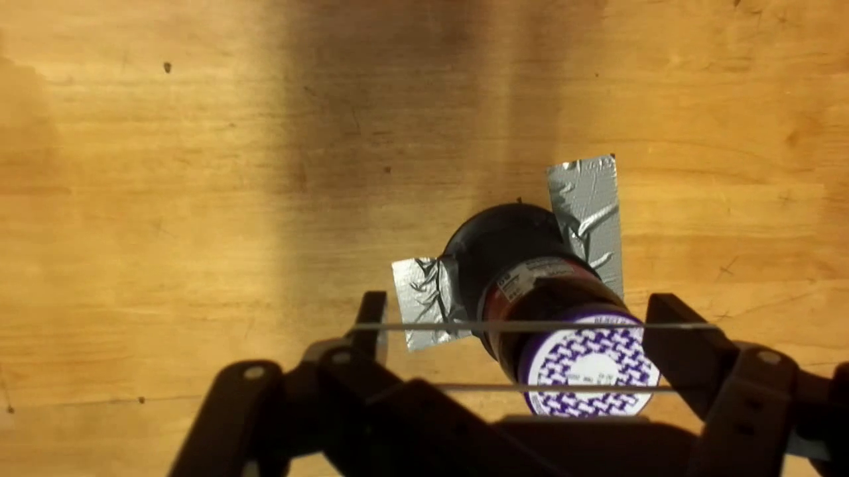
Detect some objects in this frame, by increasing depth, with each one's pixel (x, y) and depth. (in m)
black round holder: [514, 262], 0.276 m
silver duct tape: [583, 193], 0.337 m
silver duct tape: [426, 289], 0.344 m

